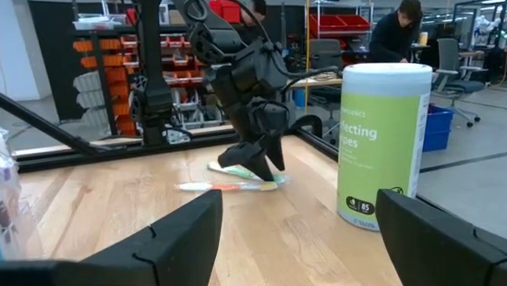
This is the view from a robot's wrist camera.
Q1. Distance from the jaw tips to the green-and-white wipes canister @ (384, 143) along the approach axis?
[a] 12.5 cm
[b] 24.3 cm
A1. b

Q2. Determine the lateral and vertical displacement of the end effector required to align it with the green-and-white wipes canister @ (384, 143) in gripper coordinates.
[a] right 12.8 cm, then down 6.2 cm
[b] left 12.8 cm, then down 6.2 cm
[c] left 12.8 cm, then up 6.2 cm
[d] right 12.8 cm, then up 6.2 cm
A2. a

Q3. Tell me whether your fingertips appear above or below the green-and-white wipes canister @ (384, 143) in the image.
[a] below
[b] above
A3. a

